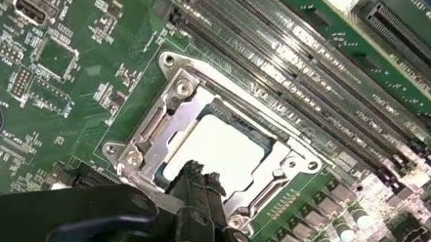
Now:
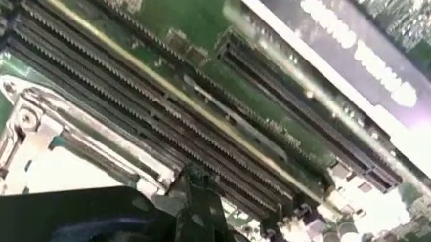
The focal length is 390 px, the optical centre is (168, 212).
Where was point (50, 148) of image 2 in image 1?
[199, 117]
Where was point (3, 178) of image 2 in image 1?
[143, 153]
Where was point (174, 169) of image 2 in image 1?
[304, 131]
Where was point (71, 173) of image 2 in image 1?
[215, 140]
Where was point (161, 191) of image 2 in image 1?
[294, 152]
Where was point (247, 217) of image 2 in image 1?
[363, 173]
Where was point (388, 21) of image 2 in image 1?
out of view
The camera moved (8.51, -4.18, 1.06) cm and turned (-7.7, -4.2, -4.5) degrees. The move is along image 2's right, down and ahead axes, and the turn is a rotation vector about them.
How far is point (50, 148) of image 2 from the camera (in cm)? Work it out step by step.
Match in image 1: (199, 117)
Lens distortion: small
Corrected for the turn = (199, 117) rotated by (7.7, 4.2, 4.5) degrees = (240, 62)
Shift in x = 240 - 50 = 190 px
Pixels from centre = 240 - 168 = 72 px
Depth = (focal length * move right - pixels from centre * move ahead) / shift = (390 * 8.51 - 72 * 1.06) / 190 = (3318.9 - 76.32) / 190 = 3242.58 / 190 = 17.1 cm
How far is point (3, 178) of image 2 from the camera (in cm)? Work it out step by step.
Match in image 1: (143, 153)
Lens distortion: small
Corrected for the turn = (143, 153) rotated by (7.7, 4.2, 4.5) degrees = (178, 97)
Shift in x = 178 - 3 = 175 px
Pixels from centre = 178 - 168 = 10 px
Depth = (focal length * move right - pixels from centre * move ahead) / shift = (390 * 8.51 - 10 * 1.06) / 175 = (3318.9 - 10.6) / 175 = 3308.3 / 175 = 18.9 cm
